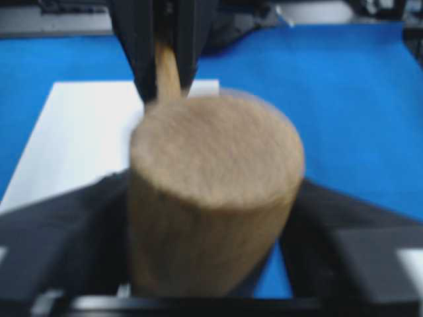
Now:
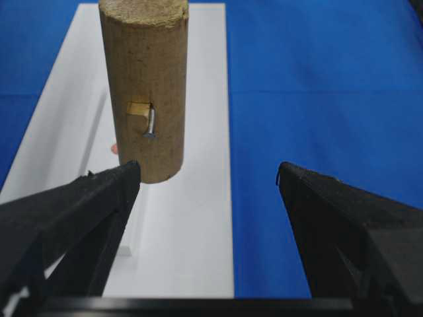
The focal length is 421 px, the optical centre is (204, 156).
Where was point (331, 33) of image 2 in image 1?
[340, 113]
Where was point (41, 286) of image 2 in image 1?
on the gripper
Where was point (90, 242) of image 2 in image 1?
on the gripper
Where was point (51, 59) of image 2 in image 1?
[16, 154]
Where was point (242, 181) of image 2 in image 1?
out of view
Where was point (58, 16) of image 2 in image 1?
[29, 98]
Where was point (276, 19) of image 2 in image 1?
[276, 97]
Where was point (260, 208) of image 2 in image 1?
out of view
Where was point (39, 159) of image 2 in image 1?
out of view
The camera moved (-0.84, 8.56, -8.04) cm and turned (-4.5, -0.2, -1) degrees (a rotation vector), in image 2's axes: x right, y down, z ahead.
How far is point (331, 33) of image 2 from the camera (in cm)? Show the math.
Match in image 1: (340, 113)
Lens distortion: small
Corrected for the turn = (340, 113) rotated by (4.5, 0.2, 1) degrees = (344, 82)
Parallax in y = 82 − 33 = 49 px
Pixels from centre = 82 − 156 = -74 px
Depth = (focal length × move down − pixels from centre × move ahead) ÷ parallax = (421 × 8.56 − (-74) × (-8.04)) ÷ 49 = (3603.76 − 594.96) ÷ 49 = 3008.8 ÷ 49 = 61.4 cm
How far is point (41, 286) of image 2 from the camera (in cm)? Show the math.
Match in image 1: it moves with the camera, so can't triangulate
Depth ≈ 9.2 cm
